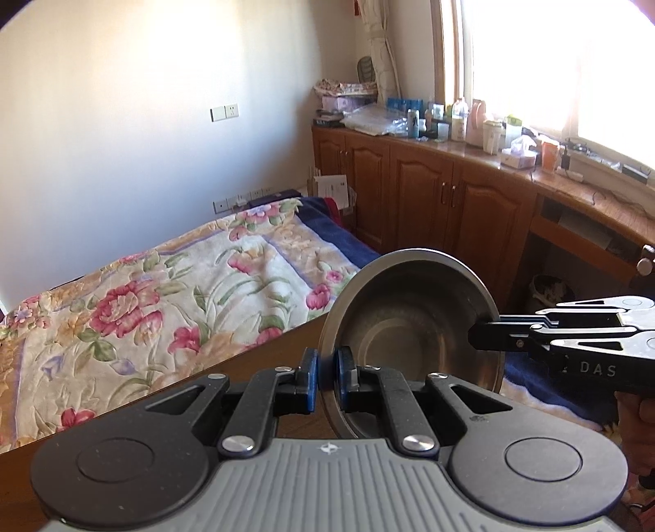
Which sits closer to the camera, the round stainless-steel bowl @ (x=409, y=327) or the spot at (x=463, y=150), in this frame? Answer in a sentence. That would be the round stainless-steel bowl @ (x=409, y=327).
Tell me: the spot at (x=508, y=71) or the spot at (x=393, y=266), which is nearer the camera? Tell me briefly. the spot at (x=393, y=266)
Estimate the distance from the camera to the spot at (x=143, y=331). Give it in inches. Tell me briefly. Maybe 27.2 inches.
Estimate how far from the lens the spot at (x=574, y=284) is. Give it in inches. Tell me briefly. Around 40.3 inches.
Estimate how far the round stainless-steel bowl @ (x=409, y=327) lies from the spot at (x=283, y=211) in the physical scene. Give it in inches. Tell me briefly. 40.8 inches or so.
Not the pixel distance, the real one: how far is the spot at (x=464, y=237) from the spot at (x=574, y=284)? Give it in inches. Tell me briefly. Roughly 22.7 inches.
